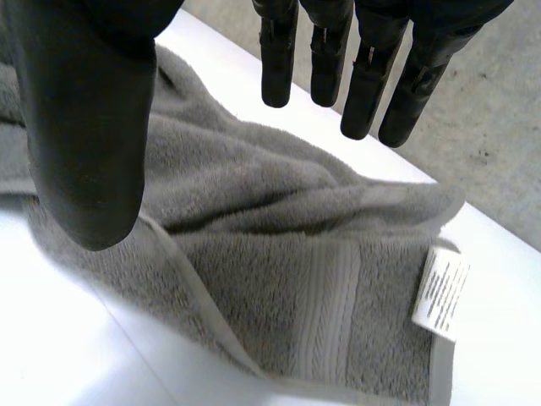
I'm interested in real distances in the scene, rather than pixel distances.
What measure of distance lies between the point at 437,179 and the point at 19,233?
57.7 centimetres

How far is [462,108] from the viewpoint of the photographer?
20.40 inches

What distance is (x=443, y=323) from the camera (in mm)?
193

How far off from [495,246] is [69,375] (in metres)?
0.512

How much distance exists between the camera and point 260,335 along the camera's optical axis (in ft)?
0.638

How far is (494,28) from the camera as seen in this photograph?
1.540 feet

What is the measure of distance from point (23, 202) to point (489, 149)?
0.586 metres

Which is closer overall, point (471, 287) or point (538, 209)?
point (471, 287)

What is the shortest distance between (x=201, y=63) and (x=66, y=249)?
1.596 feet

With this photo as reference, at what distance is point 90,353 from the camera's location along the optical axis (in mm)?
158

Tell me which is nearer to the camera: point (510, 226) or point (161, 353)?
point (161, 353)

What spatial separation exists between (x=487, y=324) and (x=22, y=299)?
1.221ft

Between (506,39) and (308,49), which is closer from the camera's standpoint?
(506,39)

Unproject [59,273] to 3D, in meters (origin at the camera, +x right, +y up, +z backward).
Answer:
(-0.113, -0.040, -0.179)

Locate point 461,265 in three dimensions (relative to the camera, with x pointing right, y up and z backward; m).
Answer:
(0.114, -0.038, -0.195)

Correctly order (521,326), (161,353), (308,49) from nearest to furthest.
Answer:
(161,353) < (521,326) < (308,49)

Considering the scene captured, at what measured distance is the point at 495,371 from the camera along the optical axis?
272mm

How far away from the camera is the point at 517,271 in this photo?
0.427 metres

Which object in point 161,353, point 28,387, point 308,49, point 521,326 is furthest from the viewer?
point 308,49

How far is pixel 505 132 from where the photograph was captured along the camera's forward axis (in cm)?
49.3

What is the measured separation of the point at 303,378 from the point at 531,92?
51.1 centimetres

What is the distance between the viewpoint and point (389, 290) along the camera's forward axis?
0.212 meters

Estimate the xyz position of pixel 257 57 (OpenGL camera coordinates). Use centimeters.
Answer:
(-2.2, 31.1, -72.1)
